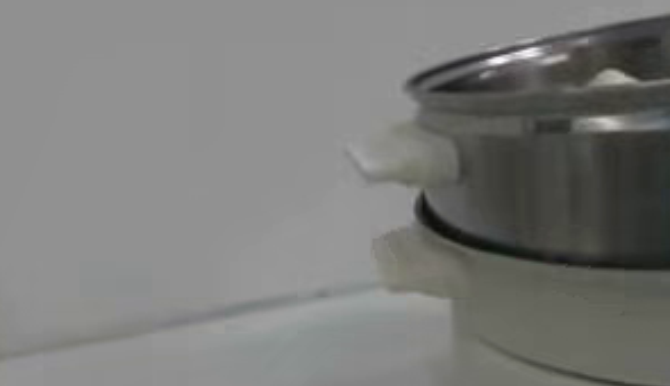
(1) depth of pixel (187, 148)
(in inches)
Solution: around 27.3 inches
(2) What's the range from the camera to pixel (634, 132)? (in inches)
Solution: around 11.5 inches
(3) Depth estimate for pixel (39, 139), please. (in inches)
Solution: around 26.6 inches
